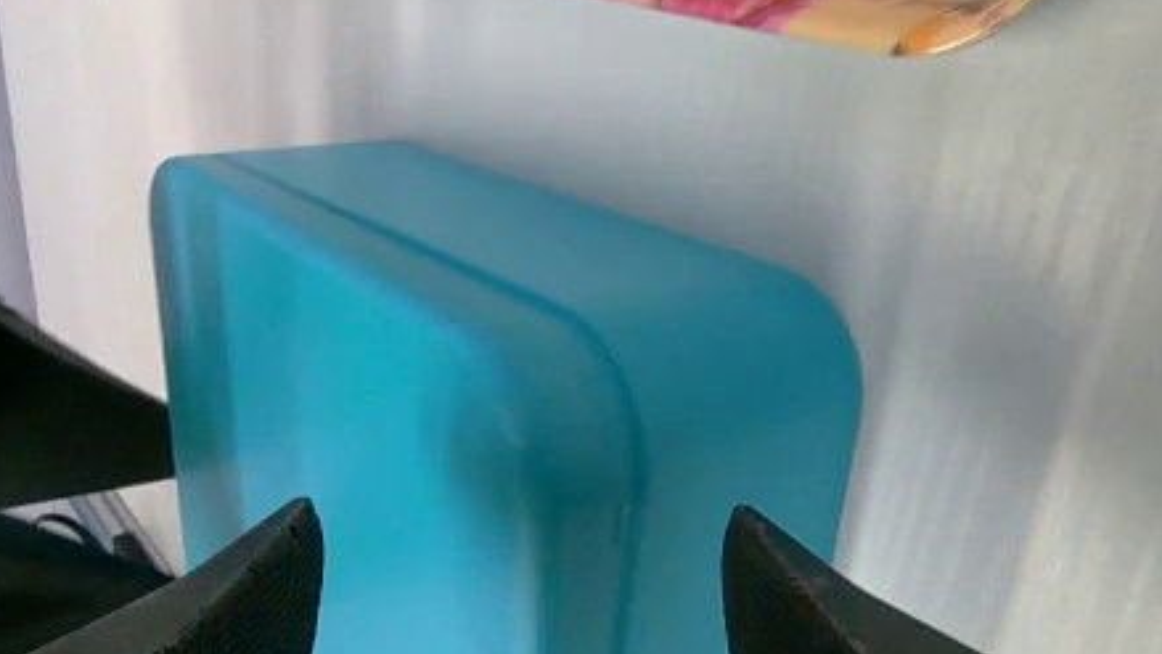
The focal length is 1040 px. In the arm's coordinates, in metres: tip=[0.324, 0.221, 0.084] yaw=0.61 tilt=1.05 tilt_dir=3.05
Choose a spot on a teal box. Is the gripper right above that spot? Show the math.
Teal box: pixel (525, 393)
Going straight down, the gripper lands at: (524, 530)
Offset right in the picture ~ -0.003 m
Offset up in the picture ~ 0.019 m
Picture right, in the arm's axes = (cos(yaw), sin(yaw)) = (cos(0.61), sin(0.61)) = (0.820, 0.573)
Picture up, in the arm's axes = (-sin(yaw), cos(yaw)) = (-0.573, 0.820)
Move = offset right * picture right + offset up * picture up = -0.003 * (0.820, 0.573) + 0.019 * (-0.573, 0.820) = (-0.013, 0.014) m
Target = tip + move = (0.324, 0.221) + (-0.013, 0.014) = (0.311, 0.235) m
Length of the move = sqrt((-0.013)**2 + 0.014**2) = 0.019 m
Lined up (within 0.02 m)? 0.019 < 0.02, so yes
